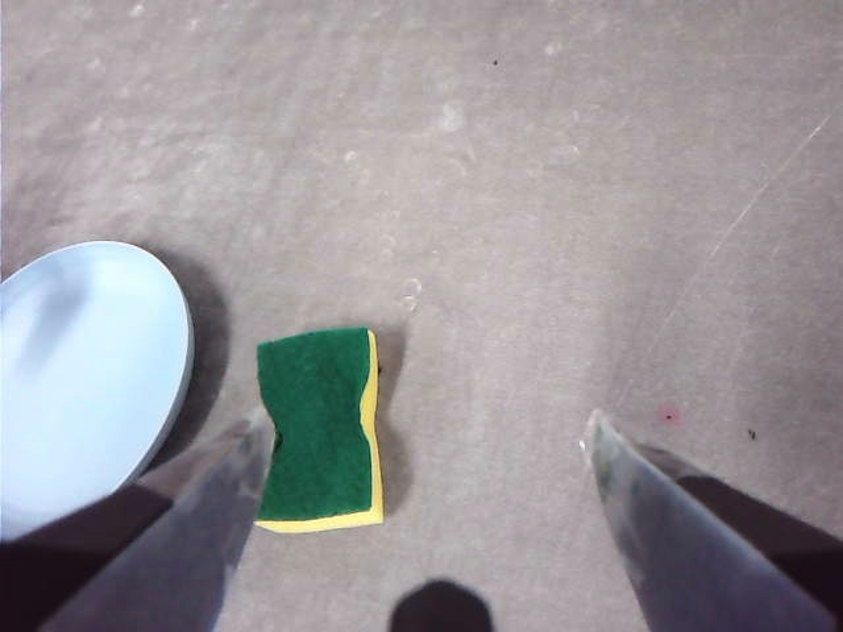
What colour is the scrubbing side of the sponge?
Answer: dark green
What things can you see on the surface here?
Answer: a sponge and a pale plate
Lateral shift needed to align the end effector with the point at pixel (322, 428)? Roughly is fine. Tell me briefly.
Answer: Just about 6 cm to the left.
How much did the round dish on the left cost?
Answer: I can't tell its price from the photo.
